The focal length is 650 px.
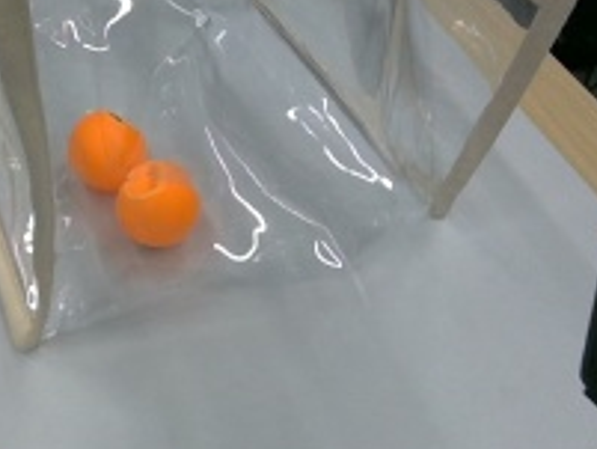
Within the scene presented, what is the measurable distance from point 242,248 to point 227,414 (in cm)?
8.7

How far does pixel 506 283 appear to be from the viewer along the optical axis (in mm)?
357

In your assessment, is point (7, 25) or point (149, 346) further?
point (149, 346)

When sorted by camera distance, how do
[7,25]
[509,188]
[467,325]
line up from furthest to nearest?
[509,188]
[467,325]
[7,25]

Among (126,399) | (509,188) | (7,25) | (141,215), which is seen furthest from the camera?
(509,188)

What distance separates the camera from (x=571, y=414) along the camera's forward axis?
32.1 cm

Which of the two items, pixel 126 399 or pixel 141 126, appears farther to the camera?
pixel 141 126

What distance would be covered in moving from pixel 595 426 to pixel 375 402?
0.351 feet

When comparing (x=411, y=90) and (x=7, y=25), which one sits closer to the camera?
(x=7, y=25)

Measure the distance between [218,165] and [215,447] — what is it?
15.4cm

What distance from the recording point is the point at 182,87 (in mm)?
380

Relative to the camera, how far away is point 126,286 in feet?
0.975

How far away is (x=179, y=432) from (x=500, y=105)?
0.194 m

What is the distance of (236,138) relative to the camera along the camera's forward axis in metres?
0.369

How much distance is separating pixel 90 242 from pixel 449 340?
0.599 ft

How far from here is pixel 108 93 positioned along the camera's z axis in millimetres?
362

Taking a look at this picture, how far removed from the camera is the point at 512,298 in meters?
0.353

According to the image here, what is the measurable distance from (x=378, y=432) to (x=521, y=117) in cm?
24.9

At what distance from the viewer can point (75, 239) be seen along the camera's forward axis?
0.304 meters

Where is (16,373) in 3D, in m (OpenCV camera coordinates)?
(-0.120, 0.063, 0.261)

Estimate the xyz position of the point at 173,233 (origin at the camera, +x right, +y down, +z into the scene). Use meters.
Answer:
(-0.060, 0.004, 0.304)

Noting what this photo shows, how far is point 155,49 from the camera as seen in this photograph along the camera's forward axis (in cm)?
39.1

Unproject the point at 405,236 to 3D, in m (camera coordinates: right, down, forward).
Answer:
(0.056, 0.006, 0.359)
